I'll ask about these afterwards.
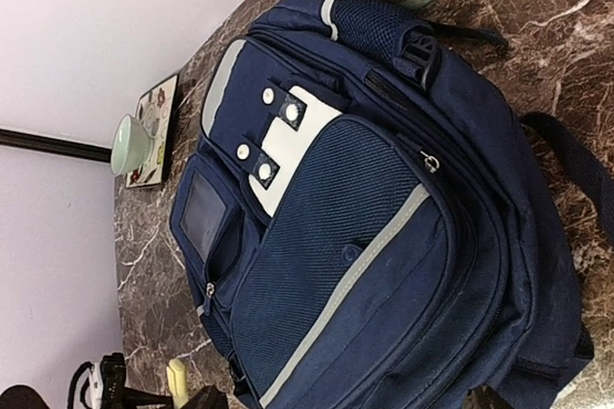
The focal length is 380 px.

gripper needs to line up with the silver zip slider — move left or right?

right

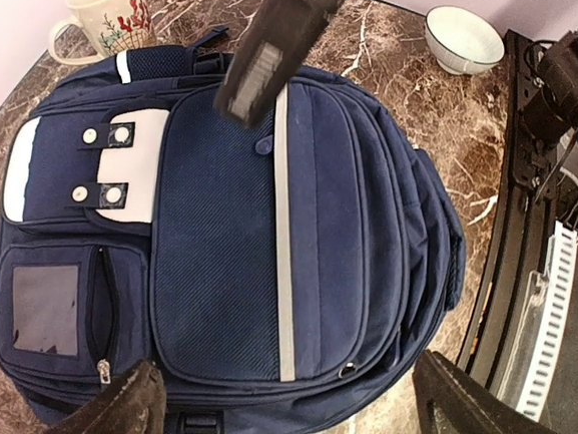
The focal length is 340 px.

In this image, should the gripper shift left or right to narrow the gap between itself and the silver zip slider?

left

